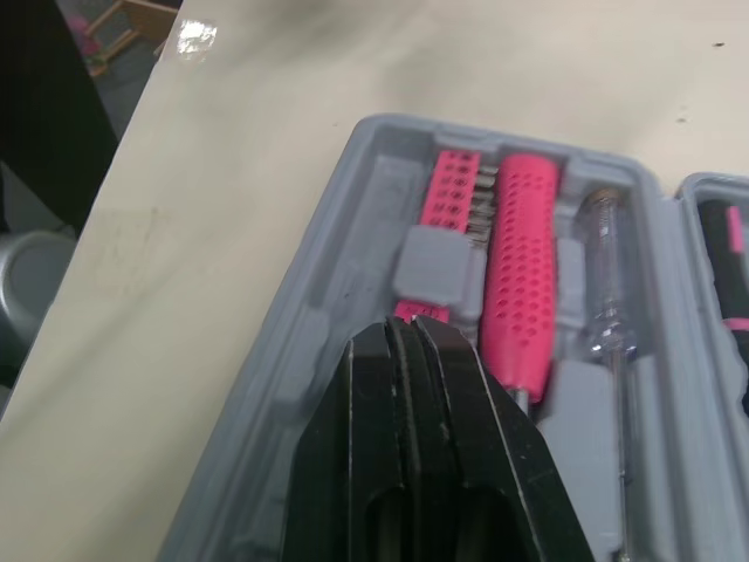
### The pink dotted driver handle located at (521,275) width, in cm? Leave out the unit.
2.1

